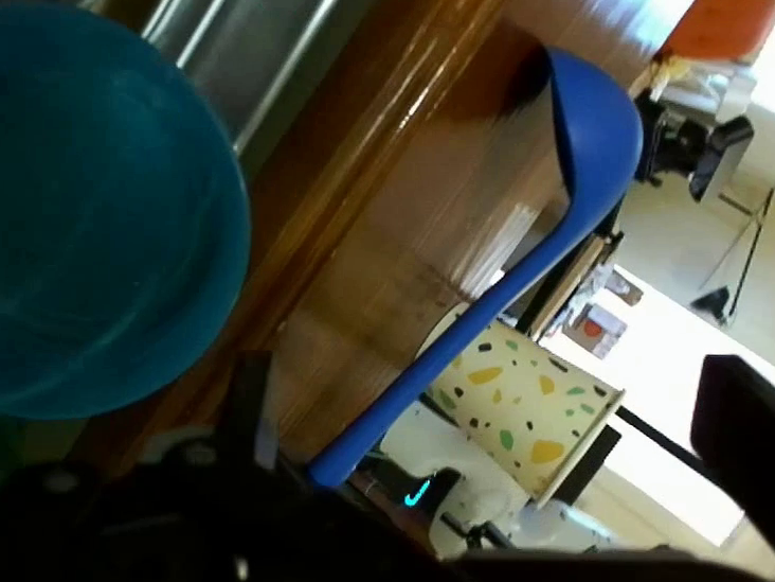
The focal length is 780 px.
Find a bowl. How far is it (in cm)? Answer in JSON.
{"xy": [35, 207], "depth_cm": 26.2}
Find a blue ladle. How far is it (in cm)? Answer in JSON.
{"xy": [478, 323], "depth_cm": 33.8}
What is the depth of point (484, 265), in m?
0.486
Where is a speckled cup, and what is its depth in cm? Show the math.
Position in the image: (521, 397)
Endpoints: (484, 448), (554, 355)
Apparent size = √((554 - 484)² + (448 - 355)²) = 116 px
Actual size ≈ 6.9 cm
Distance = focal length × actual size / apparent size = 780 × 6.9 / 116 = 46.4 cm
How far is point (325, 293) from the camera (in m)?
0.308
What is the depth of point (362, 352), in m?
0.393
